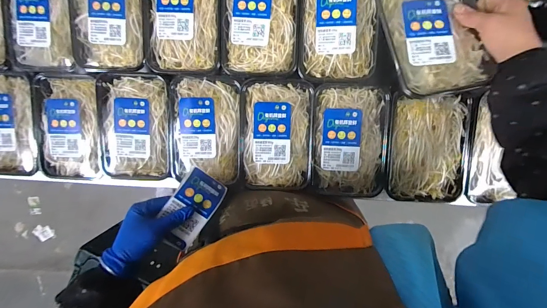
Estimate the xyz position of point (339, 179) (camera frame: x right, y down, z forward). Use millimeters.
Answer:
(115, 45, 497)

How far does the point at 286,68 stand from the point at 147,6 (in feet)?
0.836

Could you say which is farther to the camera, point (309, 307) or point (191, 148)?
point (191, 148)

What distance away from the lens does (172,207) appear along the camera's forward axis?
0.420 metres

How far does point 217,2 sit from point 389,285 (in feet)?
1.524

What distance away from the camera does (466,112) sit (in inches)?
18.22

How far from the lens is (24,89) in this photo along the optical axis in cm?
53.0

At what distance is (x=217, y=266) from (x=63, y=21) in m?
0.511

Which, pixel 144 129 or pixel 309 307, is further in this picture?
pixel 144 129

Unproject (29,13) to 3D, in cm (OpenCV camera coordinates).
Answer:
(-42.5, -24.5, 50.2)

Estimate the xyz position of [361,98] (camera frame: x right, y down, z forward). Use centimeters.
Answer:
(14.6, -9.1, 47.5)

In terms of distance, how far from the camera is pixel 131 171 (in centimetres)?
52.8

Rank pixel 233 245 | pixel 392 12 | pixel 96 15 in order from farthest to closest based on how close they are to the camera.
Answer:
pixel 96 15 → pixel 392 12 → pixel 233 245

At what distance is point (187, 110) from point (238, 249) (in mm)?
298

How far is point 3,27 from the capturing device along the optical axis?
521 mm

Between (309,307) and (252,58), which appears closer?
(309,307)

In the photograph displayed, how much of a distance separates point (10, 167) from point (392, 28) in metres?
0.733

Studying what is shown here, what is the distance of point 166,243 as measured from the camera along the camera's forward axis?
406 millimetres

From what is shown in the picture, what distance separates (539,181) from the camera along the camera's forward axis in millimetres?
313

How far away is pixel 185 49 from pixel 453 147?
0.475 meters

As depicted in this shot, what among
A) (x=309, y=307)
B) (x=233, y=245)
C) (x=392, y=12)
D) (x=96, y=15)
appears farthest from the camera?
(x=96, y=15)

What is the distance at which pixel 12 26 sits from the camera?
1.680 ft

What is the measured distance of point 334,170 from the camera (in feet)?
1.602
